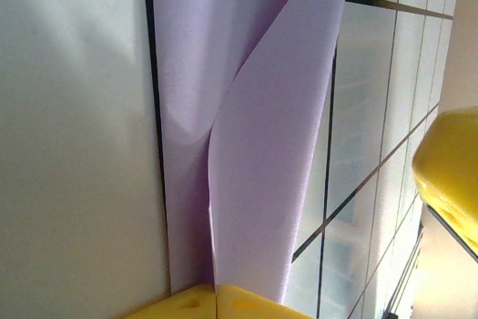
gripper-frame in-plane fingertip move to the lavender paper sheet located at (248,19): 0.3 in to the right, 2.6 in up
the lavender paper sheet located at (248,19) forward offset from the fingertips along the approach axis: 1.1 in
